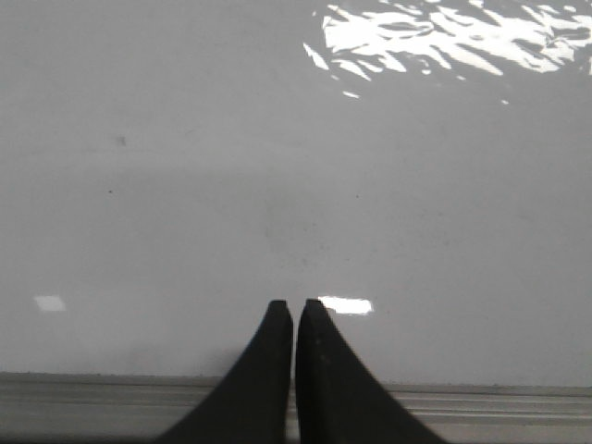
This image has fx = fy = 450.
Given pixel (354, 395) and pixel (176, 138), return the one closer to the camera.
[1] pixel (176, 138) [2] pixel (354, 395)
2
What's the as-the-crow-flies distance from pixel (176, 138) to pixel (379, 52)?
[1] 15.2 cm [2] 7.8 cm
2
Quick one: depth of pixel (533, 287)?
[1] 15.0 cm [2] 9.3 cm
1
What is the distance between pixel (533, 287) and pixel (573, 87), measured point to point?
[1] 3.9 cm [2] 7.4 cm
2
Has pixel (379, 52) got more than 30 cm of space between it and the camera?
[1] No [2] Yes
1
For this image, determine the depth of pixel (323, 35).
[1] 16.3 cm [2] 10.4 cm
1
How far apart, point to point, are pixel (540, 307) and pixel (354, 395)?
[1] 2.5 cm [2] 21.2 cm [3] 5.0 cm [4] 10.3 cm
4
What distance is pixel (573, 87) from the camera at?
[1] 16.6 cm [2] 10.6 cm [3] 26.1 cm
1
